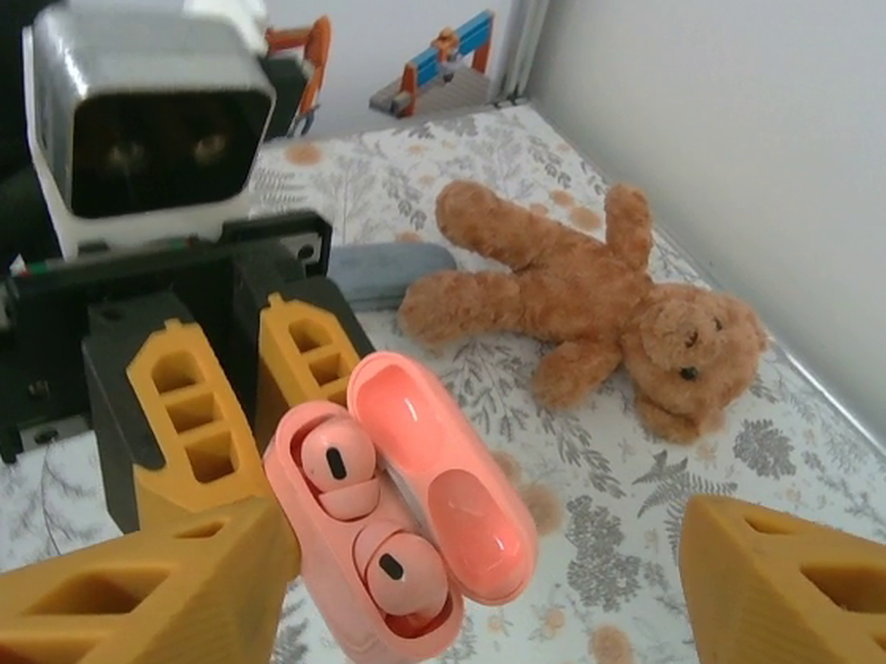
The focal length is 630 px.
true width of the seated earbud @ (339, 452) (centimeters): 1.4
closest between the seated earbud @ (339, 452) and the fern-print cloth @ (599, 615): seated earbud
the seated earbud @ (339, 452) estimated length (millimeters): 22
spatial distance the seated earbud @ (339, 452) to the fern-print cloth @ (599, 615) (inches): 14.9
